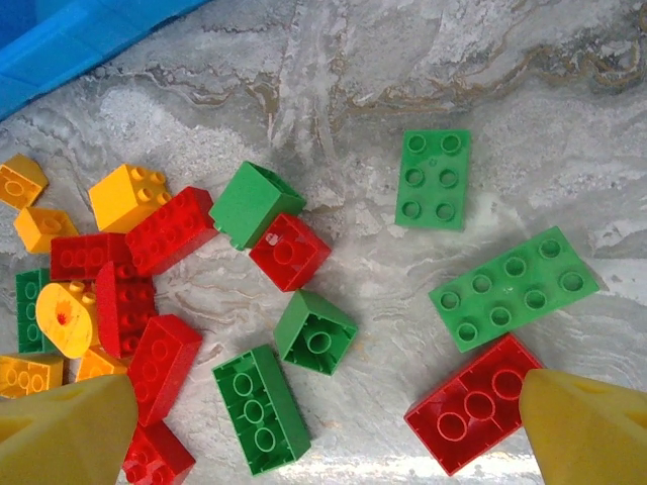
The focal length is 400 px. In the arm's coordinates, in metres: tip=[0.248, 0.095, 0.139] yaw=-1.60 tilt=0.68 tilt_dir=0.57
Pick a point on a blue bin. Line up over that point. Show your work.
Blue bin: pixel (53, 39)
Spot straight below the gripper: (427, 332)
Offset right in the image ≈ -0.226 m
Offset up in the image ≈ 0.191 m
Image right, in the arm's axes = (cos(yaw), sin(yaw)) = (cos(-1.60), sin(-1.60)) = (-0.029, -1.000)
Image up, in the arm's axes = (-sin(yaw), cos(yaw)) = (1.000, -0.029)
Move = offset right · image right + offset up · image up = -0.226 · (-0.029, -1.000) + 0.191 · (1.000, -0.029) = (0.198, 0.220) m
Goal = tip + move = (0.248, 0.095) + (0.198, 0.220) = (0.446, 0.315) m
Distance to move = √(0.198² + 0.220²) = 0.296 m
Lined up to begin with (within 0.02 m)? 0.296 ≥ 0.02, so no
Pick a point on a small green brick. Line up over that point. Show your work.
Small green brick: pixel (315, 333)
Spot straight below the gripper: (427, 332)
Offset right in the image ≈ -0.053 m
Offset up in the image ≈ -0.001 m
Image right, in the arm's axes = (cos(yaw), sin(yaw)) = (cos(-1.60), sin(-1.60)) = (-0.029, -1.000)
Image up, in the arm's axes = (-sin(yaw), cos(yaw)) = (1.000, -0.029)
Move = offset right · image right + offset up · image up = -0.053 · (-0.029, -1.000) + (-0.001) · (1.000, -0.029) = (0.001, 0.053) m
Goal = tip + move = (0.248, 0.095) + (0.001, 0.053) = (0.249, 0.148) m
Distance to move = √(0.001² + 0.053²) = 0.053 m
Lined up to begin with (within 0.02 m)? 0.053 ≥ 0.02, so no
